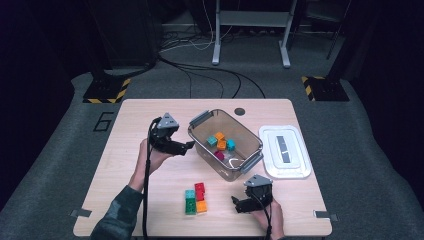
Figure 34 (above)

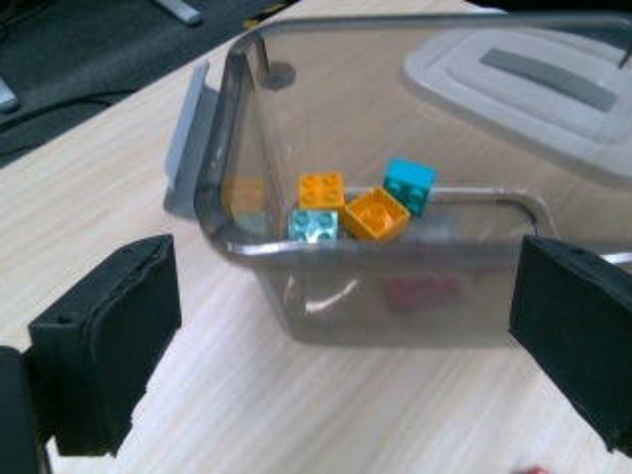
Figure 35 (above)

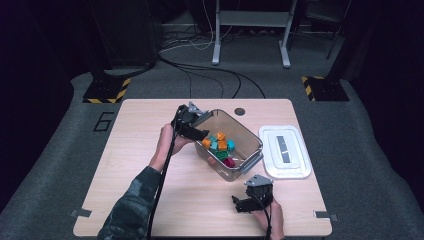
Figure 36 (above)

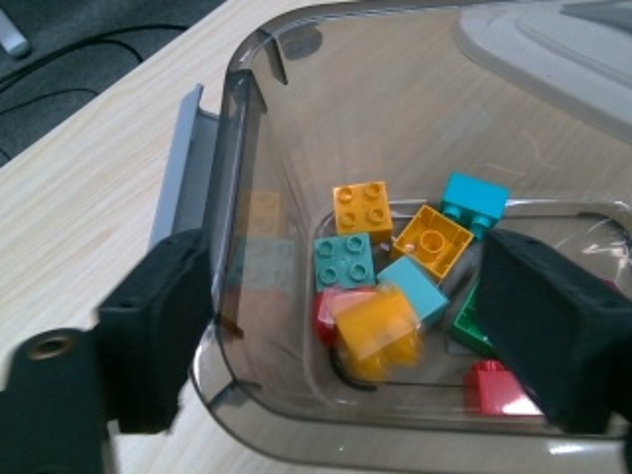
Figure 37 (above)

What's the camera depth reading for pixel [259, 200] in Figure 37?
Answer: 16.7 centimeters
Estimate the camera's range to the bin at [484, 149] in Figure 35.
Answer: 31.4 centimeters
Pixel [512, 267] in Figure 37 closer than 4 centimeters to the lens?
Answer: No
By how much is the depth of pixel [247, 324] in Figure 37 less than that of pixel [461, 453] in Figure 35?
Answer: 8.8 centimeters
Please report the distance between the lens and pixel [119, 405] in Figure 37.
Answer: 7.1 centimeters
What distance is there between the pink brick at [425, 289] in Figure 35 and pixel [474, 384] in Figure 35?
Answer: 10.1 centimeters
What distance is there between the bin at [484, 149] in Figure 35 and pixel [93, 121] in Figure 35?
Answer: 34.6 centimeters
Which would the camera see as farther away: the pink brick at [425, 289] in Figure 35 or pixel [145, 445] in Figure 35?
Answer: Pixel [145, 445] in Figure 35
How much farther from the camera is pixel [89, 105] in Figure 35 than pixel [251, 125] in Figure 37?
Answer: 126.3 centimeters
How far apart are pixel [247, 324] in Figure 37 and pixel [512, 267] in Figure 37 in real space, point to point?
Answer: 8.6 centimeters
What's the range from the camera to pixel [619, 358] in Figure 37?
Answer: 6.7 centimeters
